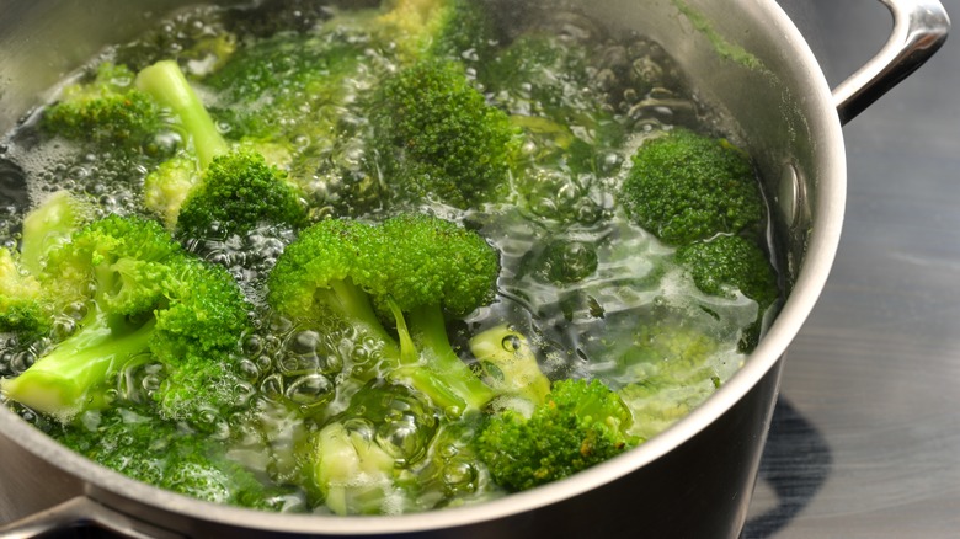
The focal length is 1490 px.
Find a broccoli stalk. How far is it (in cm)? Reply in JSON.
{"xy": [396, 291], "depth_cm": 36.8}
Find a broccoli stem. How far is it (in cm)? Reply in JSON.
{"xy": [443, 362], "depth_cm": 36.9}
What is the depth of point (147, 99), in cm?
42.7
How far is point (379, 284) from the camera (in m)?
0.37
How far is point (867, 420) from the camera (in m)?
0.44
